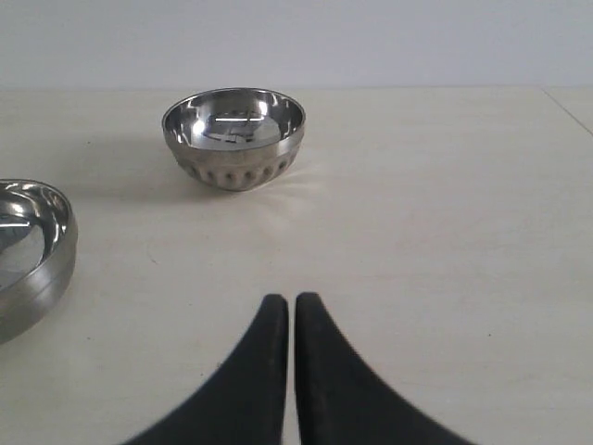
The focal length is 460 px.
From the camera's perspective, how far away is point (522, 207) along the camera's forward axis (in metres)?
0.436

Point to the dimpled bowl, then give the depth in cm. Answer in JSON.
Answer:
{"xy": [233, 136], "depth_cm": 46.5}

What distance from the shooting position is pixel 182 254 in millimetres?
385

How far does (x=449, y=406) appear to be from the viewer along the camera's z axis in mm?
276

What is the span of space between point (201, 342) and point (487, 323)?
0.201 meters

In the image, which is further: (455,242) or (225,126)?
(225,126)

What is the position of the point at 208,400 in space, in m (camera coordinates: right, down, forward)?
(-0.013, 0.030, 0.070)

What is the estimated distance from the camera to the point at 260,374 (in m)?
0.079

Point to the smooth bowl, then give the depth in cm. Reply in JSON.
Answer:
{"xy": [28, 251], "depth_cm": 36.7}

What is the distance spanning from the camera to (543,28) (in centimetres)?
62.2

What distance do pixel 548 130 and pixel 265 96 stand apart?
1.140ft

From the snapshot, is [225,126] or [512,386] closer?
[512,386]

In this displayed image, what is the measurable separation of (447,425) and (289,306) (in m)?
0.211

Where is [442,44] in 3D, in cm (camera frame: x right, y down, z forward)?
(20.2, -21.9, 63.1)

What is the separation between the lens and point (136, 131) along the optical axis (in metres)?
0.562

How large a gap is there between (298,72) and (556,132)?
0.339 m

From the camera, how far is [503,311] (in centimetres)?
33.4

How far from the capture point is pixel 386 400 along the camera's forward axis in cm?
7.1

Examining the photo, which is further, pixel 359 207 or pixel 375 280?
pixel 359 207
